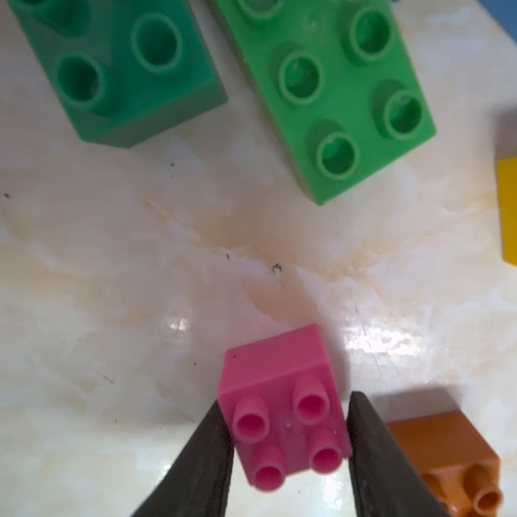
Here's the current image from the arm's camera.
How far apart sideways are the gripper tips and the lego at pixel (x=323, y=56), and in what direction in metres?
right 0.007
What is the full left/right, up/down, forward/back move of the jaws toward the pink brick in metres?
left 0.002, then up 0.019, then back 0.012
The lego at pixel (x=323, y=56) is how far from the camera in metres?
0.057
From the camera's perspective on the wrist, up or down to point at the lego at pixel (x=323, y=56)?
up
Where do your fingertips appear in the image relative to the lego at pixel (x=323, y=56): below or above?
below
